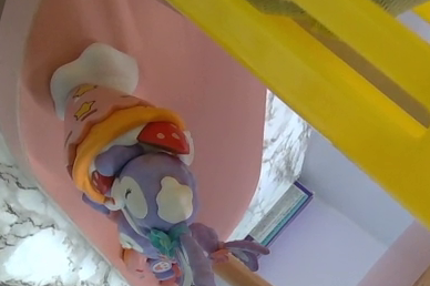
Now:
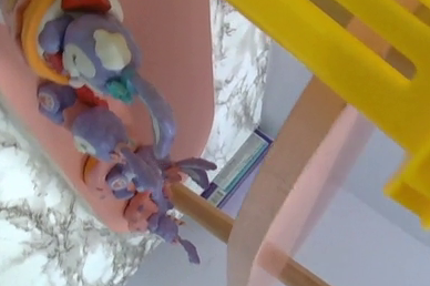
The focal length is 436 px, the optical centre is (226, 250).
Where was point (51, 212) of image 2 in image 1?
[84, 284]
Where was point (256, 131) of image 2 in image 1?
[296, 183]
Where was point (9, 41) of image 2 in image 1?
[56, 136]
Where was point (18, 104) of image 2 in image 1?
[60, 196]
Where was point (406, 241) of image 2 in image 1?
out of view
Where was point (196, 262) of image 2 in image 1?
out of view
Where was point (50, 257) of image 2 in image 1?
out of view
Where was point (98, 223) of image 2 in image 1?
out of view
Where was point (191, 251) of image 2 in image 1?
out of view
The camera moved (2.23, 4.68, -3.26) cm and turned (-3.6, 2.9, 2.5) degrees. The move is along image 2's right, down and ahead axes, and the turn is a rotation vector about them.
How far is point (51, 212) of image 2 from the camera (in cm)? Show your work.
In image 1: (84, 284)
Lens distortion: small
With the camera's turn undone = (84, 284) rotated by (3.6, -2.9, -2.5) degrees = (61, 264)
Parallax in y = 264 − 212 = 52 px
Pixels from centre = 264 − 250 = 14 px
Depth = (focal length × move down − pixels from centre × move ahead) ÷ parallax = (436 × 4.68 − 14 × (-3.26)) ÷ 52 = (2040.48 − (-45.64)) ÷ 52 = 2086.12 ÷ 52 = 40.1 cm
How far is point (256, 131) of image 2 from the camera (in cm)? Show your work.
In image 1: (296, 183)
Lens distortion: small
With the camera's turn undone = (296, 183) rotated by (3.6, -2.9, -2.5) degrees = (271, 153)
Parallax in y = 153 − 131 = 22 px
Pixels from centre = 153 − 250 = -97 px
Depth = (focal length × move down − pixels from centre × move ahead) ÷ parallax = (436 × 4.68 − (-97) × (-3.26)) ÷ 22 = (2040.48 − 316.22) ÷ 22 = 1724.26 ÷ 22 = 78.4 cm
